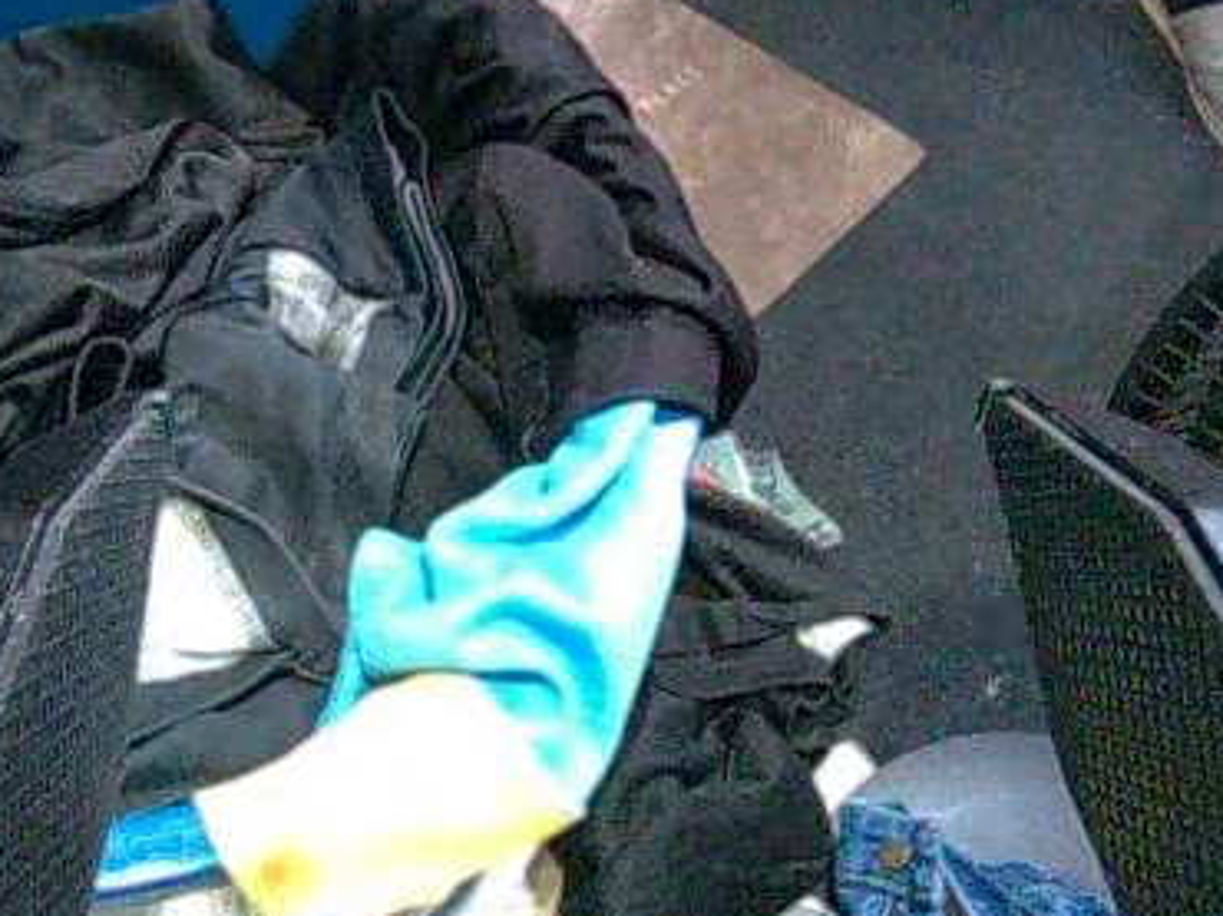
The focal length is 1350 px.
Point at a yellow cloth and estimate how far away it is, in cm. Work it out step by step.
Pixel: (418, 791)
Edges: (246, 892), (520, 730)
Size in the image = √((520 − 246)² + (892 − 730)²) = 318 px
Real size ≈ 6.0 cm
Distance from the camera = focal length × real size / size in the image = 1350 × 6.0 / 318 = 25.5 cm
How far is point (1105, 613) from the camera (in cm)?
9.2
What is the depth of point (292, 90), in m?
0.461
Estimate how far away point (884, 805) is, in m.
0.734
